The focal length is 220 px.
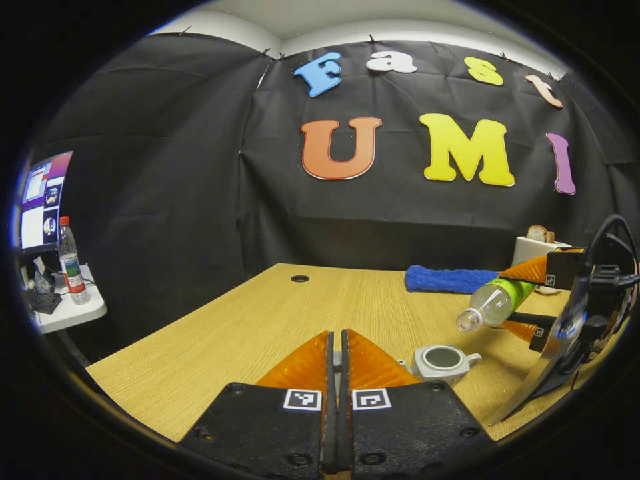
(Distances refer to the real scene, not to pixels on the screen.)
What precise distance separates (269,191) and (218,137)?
349mm

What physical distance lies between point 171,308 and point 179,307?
0.035m

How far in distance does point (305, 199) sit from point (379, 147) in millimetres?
342

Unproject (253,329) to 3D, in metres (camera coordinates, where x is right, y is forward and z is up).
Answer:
(-0.117, 0.327, -0.173)

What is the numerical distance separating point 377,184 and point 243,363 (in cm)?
66.5

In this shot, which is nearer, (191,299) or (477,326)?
(477,326)

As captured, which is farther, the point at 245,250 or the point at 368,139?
the point at 245,250

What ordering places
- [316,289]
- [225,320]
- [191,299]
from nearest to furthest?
[225,320], [316,289], [191,299]

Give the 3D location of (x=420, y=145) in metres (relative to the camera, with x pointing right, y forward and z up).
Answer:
(0.335, 0.605, 0.374)

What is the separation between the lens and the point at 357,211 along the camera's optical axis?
0.698 meters

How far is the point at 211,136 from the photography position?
66.9cm

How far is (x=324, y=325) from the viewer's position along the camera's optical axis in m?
0.354

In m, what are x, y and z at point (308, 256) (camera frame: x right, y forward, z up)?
(-0.044, 0.794, -0.069)

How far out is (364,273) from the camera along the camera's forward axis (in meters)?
0.674

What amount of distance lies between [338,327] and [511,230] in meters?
0.662

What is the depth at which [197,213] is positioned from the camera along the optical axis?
2.246 feet

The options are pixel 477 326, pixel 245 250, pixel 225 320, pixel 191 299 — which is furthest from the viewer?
pixel 245 250

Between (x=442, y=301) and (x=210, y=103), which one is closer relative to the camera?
(x=442, y=301)

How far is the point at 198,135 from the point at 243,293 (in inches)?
26.64

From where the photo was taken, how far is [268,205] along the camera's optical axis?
0.821 metres

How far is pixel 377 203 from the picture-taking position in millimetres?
673

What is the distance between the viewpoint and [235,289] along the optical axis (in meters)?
0.504

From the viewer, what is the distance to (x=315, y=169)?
2.450 ft
